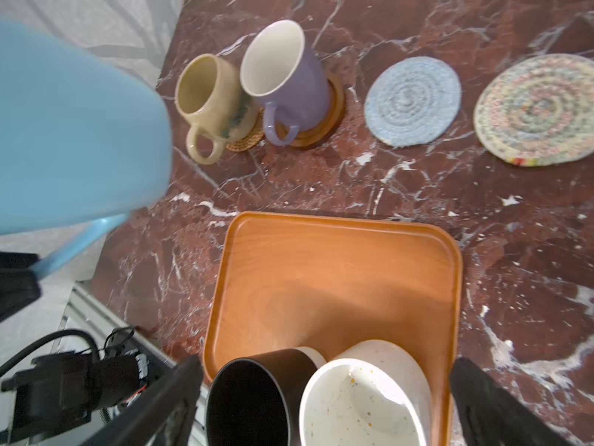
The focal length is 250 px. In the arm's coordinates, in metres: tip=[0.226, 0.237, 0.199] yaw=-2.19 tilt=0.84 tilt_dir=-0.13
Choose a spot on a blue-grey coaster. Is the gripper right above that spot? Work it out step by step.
Blue-grey coaster: pixel (413, 100)
Going straight down, the gripper lands at: (403, 320)
Offset right in the picture ≈ 0.030 m
Offset up in the picture ≈ 0.228 m
Picture right, in the arm's axes = (cos(yaw), sin(yaw)) = (cos(-2.19), sin(-2.19)) = (-0.580, -0.814)
Picture up, in the arm's axes = (-sin(yaw), cos(yaw)) = (0.814, -0.580)
Move = offset right × picture right + offset up × picture up = 0.030 × (-0.580, -0.814) + 0.228 × (0.814, -0.580) = (0.168, -0.157) m
Target = tip + move = (0.226, 0.237) + (0.168, -0.157) = (0.394, 0.080) m
Distance to move = √(0.168² + (-0.157)²) = 0.230 m
Lined up (within 0.02 m)? 0.230 ≥ 0.02, so no
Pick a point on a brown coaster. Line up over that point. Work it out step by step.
Brown coaster: pixel (322, 123)
Going straight down, the gripper lands at: (403, 320)
Offset right in the picture ≈ -0.085 m
Offset up in the picture ≈ 0.233 m
Picture right, in the arm's axes = (cos(yaw), sin(yaw)) = (cos(-2.19), sin(-2.19)) = (-0.580, -0.814)
Picture up, in the arm's axes = (-sin(yaw), cos(yaw)) = (0.814, -0.580)
Move = offset right × picture right + offset up × picture up = -0.085 × (-0.580, -0.814) + 0.233 × (0.814, -0.580) = (0.239, -0.066) m
Target = tip + move = (0.226, 0.237) + (0.239, -0.066) = (0.465, 0.171) m
Distance to move = √(0.239² + (-0.066)²) = 0.248 m
Lined up to begin with (within 0.02 m)? 0.248 ≥ 0.02, so no
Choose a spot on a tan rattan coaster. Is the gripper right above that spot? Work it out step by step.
Tan rattan coaster: pixel (246, 141)
Going straight down, the gripper lands at: (403, 320)
Offset right in the picture ≈ -0.222 m
Offset up in the picture ≈ 0.247 m
Picture right, in the arm's axes = (cos(yaw), sin(yaw)) = (cos(-2.19), sin(-2.19)) = (-0.580, -0.814)
Picture up, in the arm's axes = (-sin(yaw), cos(yaw)) = (0.814, -0.580)
Move = offset right × picture right + offset up × picture up = -0.222 × (-0.580, -0.814) + 0.247 × (0.814, -0.580) = (0.330, 0.037) m
Target = tip + move = (0.226, 0.237) + (0.330, 0.037) = (0.556, 0.274) m
Distance to move = √(0.330² + 0.037²) = 0.332 m
Lined up (within 0.02 m)? 0.332 ≥ 0.02, so no
